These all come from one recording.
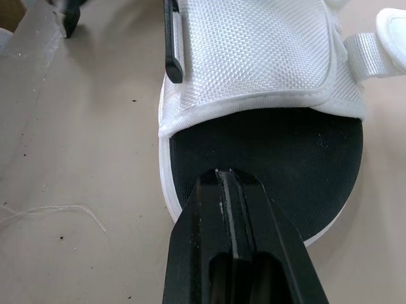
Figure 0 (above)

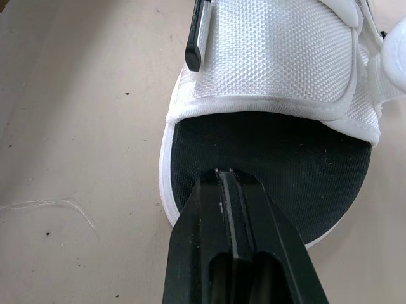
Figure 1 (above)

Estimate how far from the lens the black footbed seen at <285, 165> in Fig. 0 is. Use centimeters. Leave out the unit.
10.9
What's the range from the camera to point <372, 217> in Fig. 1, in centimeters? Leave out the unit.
12.2
